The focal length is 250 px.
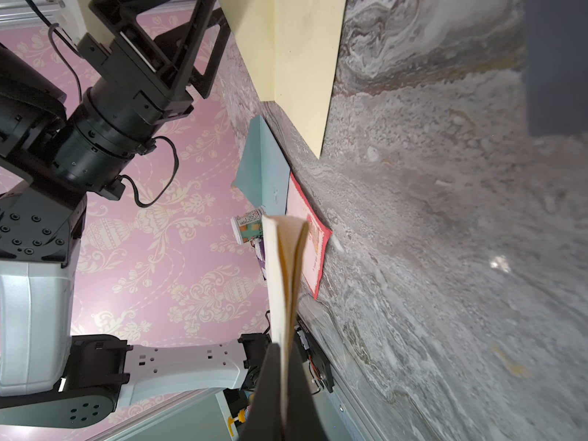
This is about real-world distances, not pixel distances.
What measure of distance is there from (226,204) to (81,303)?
46.2 centimetres

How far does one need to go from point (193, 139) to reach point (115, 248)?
13.90 inches

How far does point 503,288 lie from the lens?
0.393 ft

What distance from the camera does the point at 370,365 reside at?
281mm

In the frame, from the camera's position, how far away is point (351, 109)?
17.8cm

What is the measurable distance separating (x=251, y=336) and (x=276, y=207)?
256 millimetres

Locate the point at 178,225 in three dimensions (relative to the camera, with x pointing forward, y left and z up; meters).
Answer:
(0.697, 0.338, -0.014)

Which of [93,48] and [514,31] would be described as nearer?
[514,31]

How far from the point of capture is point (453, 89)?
112mm

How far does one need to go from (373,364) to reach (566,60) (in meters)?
0.267

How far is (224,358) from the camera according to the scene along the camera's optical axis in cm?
44.2

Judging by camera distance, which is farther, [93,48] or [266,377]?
[93,48]

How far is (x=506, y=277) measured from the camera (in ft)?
0.384

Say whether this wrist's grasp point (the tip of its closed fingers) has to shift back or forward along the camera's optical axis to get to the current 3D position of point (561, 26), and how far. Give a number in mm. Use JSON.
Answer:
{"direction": "back", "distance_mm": 18}

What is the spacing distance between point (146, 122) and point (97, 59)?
0.046 metres

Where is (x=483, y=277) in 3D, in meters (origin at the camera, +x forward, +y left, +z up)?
(0.127, -0.092, -0.026)

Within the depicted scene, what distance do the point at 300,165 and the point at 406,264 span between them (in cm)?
16.2

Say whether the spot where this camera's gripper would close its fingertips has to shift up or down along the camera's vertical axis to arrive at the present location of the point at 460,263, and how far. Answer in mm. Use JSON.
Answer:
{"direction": "up", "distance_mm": 28}

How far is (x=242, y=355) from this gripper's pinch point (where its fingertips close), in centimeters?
42.2

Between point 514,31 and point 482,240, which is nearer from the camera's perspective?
point 514,31

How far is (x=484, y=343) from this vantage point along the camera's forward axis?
0.453ft

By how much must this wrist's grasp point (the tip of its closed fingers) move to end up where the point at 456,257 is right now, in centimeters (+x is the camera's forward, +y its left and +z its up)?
(4.2, -9.1, 3.1)

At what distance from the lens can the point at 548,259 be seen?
0.330 ft

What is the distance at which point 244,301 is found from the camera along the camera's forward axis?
81.3 centimetres

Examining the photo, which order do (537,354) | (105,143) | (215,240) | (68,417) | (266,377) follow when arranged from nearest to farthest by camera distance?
(266,377), (537,354), (105,143), (68,417), (215,240)

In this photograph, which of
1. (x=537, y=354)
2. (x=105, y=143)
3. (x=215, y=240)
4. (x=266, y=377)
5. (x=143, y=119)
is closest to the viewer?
(x=266, y=377)

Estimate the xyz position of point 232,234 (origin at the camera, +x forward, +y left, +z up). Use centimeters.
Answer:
(76.0, 19.3, -4.0)
